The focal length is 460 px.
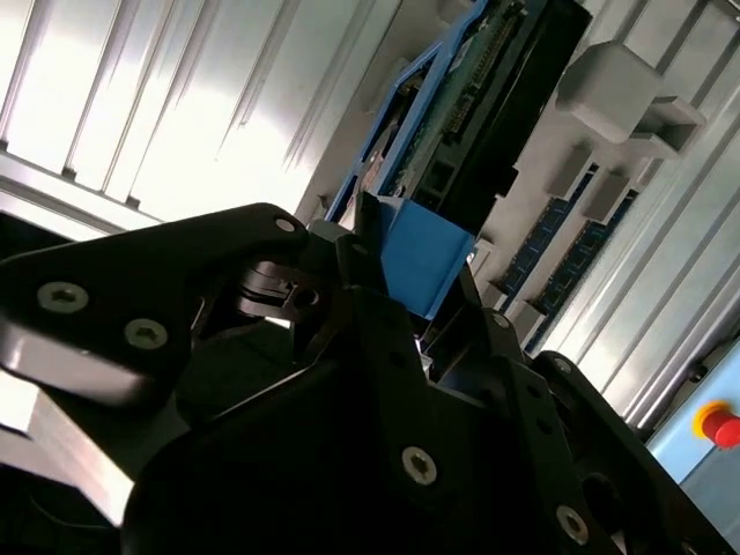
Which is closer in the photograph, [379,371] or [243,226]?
[379,371]

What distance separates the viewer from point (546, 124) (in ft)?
1.021

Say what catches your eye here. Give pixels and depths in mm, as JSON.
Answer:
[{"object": "red stop button", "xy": [719, 427], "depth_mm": 363}, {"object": "black disk", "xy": [511, 127], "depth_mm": 120}]

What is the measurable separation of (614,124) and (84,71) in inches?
11.27

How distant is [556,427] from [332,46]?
10.56 inches

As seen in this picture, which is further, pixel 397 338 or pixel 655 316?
pixel 655 316

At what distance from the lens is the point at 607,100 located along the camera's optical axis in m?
0.172

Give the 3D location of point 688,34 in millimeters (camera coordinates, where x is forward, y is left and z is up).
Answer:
(315, -223, 168)

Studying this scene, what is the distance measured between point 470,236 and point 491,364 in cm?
3.6

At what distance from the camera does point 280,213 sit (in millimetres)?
112

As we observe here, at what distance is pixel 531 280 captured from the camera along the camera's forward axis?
34.5 cm

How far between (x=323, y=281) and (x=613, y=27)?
0.314 metres

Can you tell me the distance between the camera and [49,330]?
0.196 feet

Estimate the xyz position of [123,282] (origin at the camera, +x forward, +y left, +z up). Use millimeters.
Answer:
(72, 39, -1)

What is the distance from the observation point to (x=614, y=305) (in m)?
0.373

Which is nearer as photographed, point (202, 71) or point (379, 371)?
point (379, 371)

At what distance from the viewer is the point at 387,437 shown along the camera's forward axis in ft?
0.215

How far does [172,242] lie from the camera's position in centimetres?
8.6
